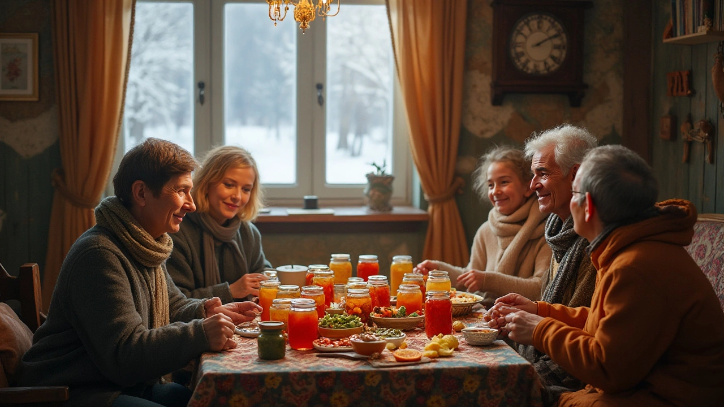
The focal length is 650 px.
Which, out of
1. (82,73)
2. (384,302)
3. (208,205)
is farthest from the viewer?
(82,73)

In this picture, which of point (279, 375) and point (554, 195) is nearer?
point (279, 375)

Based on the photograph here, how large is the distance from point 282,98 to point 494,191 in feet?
5.55

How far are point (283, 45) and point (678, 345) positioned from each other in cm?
305

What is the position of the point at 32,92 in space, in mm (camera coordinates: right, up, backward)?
(-1880, 631, -3717)

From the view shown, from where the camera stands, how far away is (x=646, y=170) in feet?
5.56

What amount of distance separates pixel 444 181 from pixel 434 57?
2.42ft

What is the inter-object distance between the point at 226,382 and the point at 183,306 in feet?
2.54

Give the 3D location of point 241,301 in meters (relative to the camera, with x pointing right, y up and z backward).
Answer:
(-0.51, -0.41, -2.76)

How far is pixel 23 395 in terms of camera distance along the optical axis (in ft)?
5.62

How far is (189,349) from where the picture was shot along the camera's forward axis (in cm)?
182

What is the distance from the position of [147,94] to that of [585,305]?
2.98m

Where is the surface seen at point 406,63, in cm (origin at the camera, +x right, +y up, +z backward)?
(27, 84, -387)

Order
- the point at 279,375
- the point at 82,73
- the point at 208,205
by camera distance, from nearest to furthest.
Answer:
the point at 279,375 → the point at 208,205 → the point at 82,73

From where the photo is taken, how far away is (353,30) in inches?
162

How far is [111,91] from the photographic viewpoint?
3.71 meters

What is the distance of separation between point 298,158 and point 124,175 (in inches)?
85.1

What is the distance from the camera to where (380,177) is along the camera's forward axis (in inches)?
154

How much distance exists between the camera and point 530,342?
1813 mm

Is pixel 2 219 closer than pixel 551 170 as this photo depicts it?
No

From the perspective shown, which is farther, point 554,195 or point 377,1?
point 377,1

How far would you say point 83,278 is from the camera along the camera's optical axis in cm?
182

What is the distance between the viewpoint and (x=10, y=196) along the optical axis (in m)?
3.75
